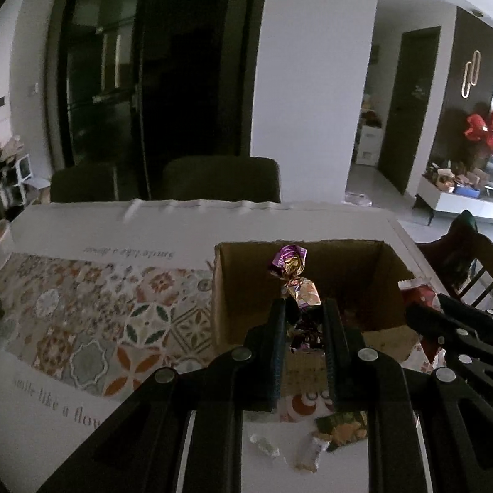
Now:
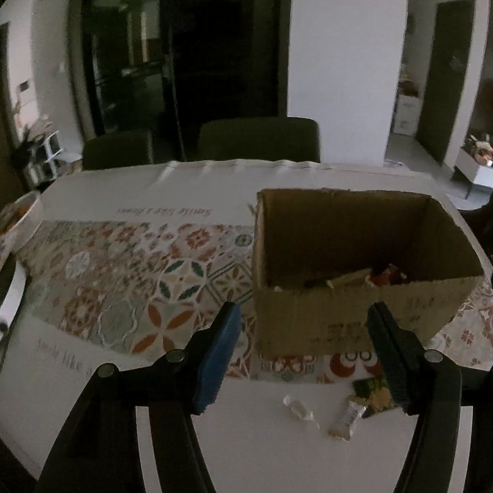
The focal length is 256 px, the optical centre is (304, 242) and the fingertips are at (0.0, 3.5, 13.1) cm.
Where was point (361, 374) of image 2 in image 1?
[322, 411]
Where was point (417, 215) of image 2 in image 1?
[370, 262]
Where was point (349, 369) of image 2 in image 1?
[310, 408]
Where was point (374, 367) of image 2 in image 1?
[334, 405]
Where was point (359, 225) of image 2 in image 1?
[313, 273]
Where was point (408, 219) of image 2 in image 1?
[362, 266]
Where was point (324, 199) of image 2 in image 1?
[279, 250]
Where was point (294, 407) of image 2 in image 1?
[261, 444]
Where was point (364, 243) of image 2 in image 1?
[320, 289]
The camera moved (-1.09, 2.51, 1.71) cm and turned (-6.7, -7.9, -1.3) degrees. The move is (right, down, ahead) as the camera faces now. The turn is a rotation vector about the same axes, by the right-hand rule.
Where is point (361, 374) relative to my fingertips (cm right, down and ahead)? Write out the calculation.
Match in image 1: (322, 411)
Lens distortion: too large to triangulate
Depth by eye ~ 28.2 cm
Right of the camera ~ 7.1 cm
Down from the camera ~ 16.4 cm
From the fingertips = (right, down, depth) - fingertips = (7.1, 16.4, 28.2) - (0.0, 3.5, 13.1) = (7.1, 12.9, 15.1) cm
Would the fingertips close on that exact spot? no
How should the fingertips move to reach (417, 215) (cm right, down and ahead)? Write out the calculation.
Match in image 1: (370, 262)
Lens distortion: too large to triangulate
Depth by eye ~ 32.8 cm
Right of the camera ~ 15.6 cm
Down from the camera ~ -3.7 cm
From the fingertips = (right, down, depth) - fingertips = (15.6, -3.7, 32.8) - (0.0, 3.5, 13.1) = (15.6, -7.2, 19.7) cm
Would the fingertips close on that exact spot? no
